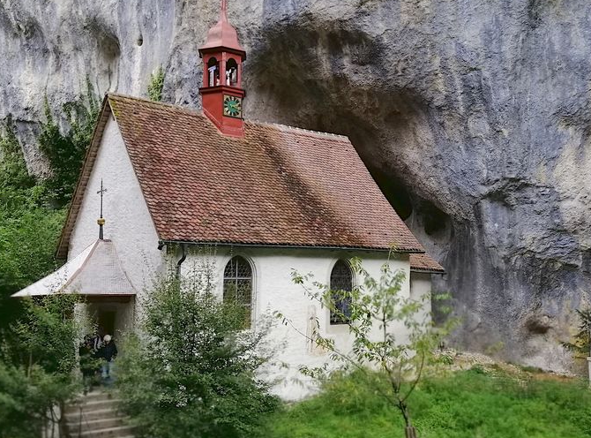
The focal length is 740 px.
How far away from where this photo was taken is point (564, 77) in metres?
19.9

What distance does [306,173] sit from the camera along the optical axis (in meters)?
19.6

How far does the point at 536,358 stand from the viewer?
20478mm

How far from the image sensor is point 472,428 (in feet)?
48.6

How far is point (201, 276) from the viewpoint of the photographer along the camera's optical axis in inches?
542

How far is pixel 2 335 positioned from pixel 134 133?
17.6 feet

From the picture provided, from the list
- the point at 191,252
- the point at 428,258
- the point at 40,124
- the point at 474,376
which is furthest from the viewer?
the point at 40,124

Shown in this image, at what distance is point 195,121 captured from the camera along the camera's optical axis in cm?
1872

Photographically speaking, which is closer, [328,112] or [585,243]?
[585,243]

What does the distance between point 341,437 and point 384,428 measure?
0.96 meters

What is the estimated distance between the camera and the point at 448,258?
76.5ft

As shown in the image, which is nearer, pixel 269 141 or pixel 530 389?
pixel 530 389

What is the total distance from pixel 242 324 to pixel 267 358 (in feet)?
2.50

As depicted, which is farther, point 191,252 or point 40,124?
point 40,124

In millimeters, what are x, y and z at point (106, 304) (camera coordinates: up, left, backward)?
(-1840, 4068, -16247)

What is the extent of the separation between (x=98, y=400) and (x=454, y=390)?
7.99 meters

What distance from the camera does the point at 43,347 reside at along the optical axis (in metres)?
12.5

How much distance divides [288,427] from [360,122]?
1182 centimetres

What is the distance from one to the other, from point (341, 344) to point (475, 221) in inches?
265

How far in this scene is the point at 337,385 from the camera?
512 inches

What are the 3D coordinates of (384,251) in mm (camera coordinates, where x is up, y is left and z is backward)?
(-807, -2226, -18410)

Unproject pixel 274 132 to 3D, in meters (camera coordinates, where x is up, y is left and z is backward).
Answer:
(2.40, 0.56, -20.54)

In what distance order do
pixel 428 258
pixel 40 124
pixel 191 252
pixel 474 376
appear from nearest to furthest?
1. pixel 191 252
2. pixel 474 376
3. pixel 428 258
4. pixel 40 124
